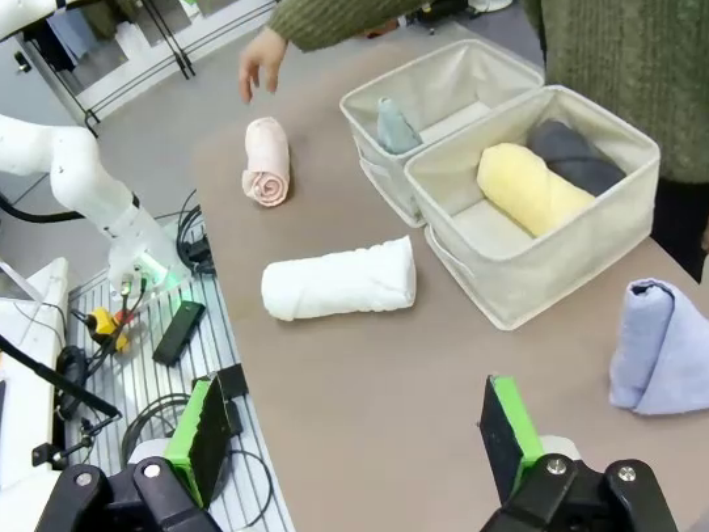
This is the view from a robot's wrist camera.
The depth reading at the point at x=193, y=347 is 0.93 m.
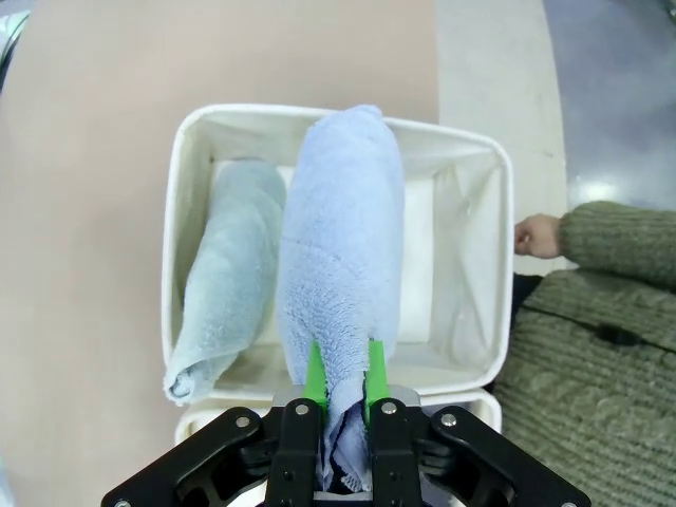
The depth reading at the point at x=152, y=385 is 0.38 m.
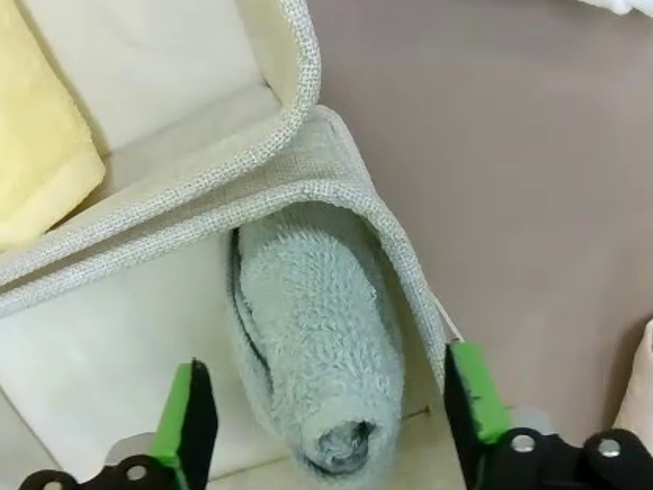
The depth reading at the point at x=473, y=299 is 0.34 m.
